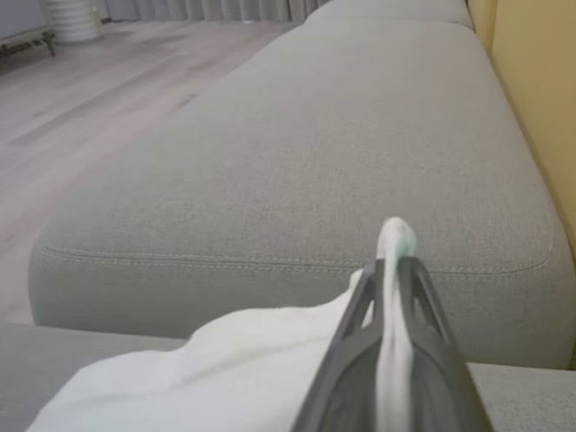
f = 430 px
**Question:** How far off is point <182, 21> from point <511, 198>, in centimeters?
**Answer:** 376.3

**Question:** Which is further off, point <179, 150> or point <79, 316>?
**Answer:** point <179, 150>

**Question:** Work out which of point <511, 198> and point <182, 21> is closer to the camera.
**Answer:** point <511, 198>

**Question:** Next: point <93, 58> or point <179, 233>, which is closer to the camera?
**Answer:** point <179, 233>

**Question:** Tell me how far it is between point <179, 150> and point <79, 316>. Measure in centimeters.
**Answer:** 21.1

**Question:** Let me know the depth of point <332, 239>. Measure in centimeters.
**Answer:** 39.1

